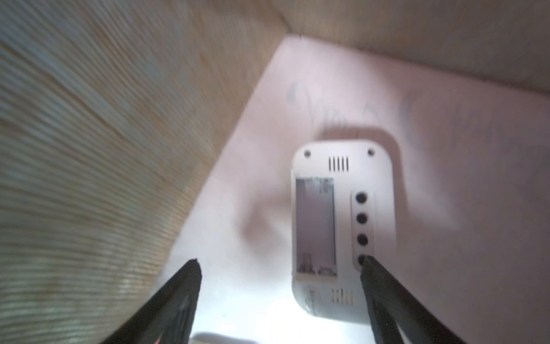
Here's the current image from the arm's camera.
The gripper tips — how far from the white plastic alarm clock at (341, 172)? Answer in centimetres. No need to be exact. 7 cm.
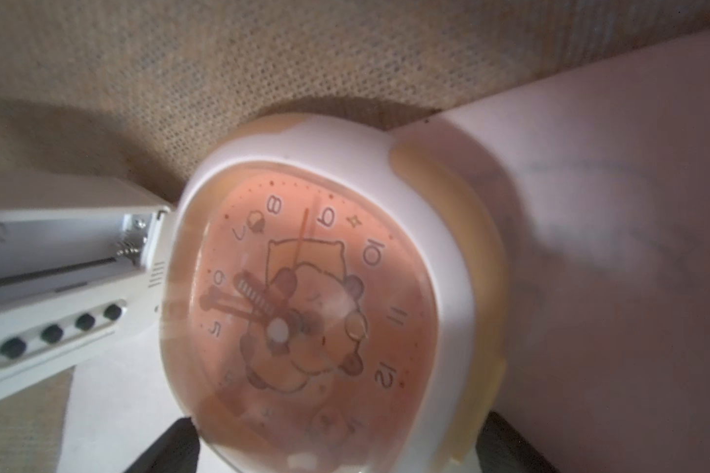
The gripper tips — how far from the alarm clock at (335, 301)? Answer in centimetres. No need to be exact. 4 cm.
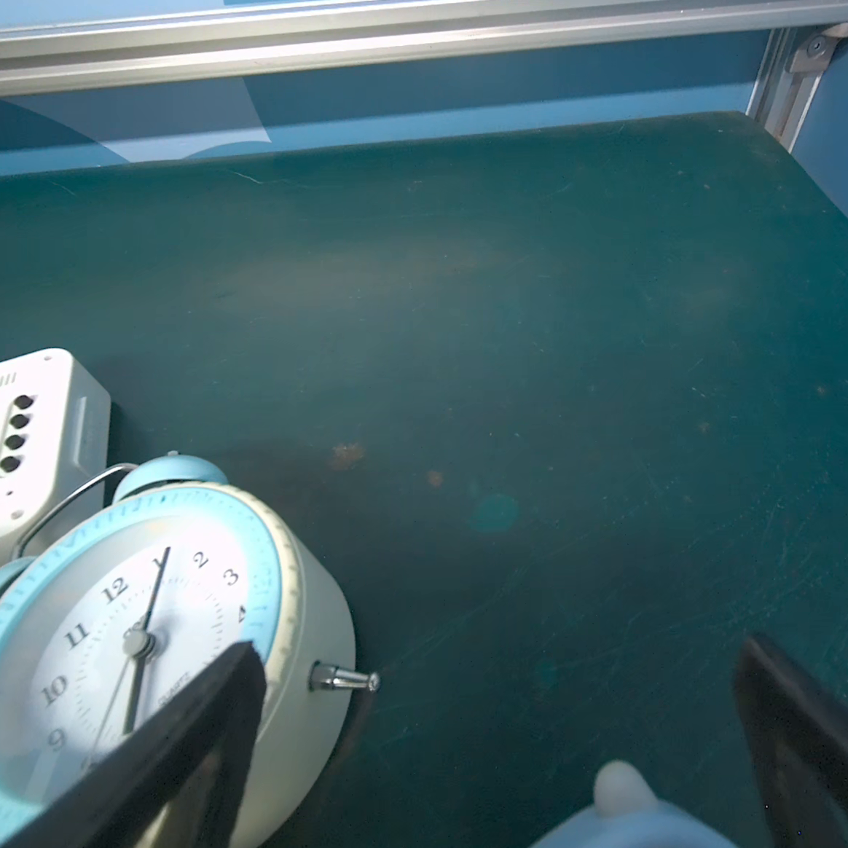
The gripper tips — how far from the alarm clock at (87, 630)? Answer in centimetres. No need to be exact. 11 cm.
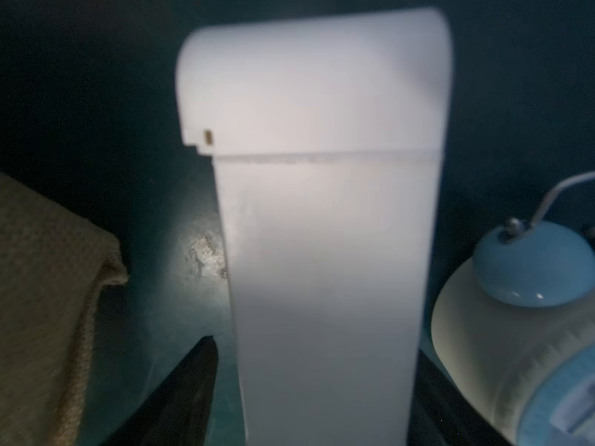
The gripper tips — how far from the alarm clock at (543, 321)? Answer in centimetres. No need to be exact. 9 cm.
